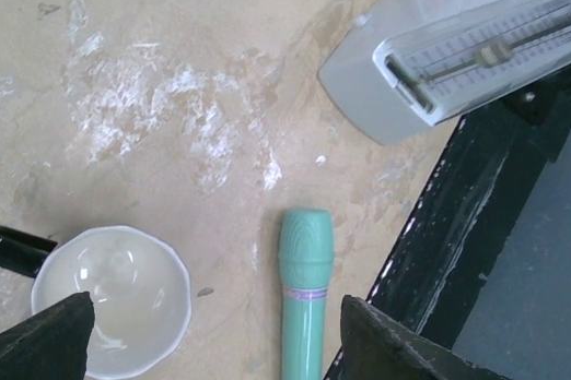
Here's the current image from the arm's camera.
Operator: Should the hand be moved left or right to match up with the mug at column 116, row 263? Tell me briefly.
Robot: Should be left.
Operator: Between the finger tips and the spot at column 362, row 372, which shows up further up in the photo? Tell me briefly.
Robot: The finger tips are further up in the photo.
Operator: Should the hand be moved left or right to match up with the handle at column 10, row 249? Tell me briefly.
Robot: Should be left.
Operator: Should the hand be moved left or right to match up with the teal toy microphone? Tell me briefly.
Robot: Should be right.
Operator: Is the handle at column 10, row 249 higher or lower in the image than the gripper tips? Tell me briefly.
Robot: The handle at column 10, row 249 is higher in the image.
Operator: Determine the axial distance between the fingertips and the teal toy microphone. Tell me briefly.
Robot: Looks like 6.0 inches.
